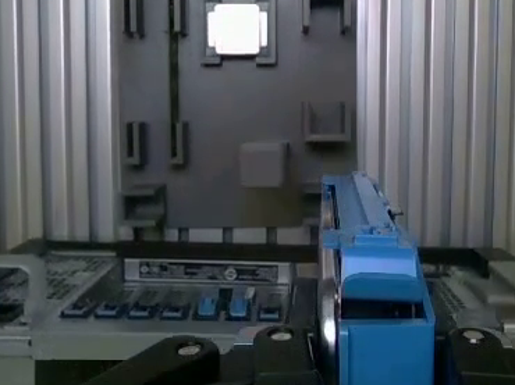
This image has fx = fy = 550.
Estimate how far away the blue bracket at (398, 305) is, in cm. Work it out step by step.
Real span ≈ 2.1 cm
Edge pixels: (341, 311), (430, 302)
Span in pixels = √((430 - 341)² + (311 - 302)²) = 89 px
Depth = focal length · real span / span in pixels = 550 · 2.1 / 89 = 13.0 cm
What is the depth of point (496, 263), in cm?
44.9
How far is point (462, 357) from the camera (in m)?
0.10
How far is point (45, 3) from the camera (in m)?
0.47
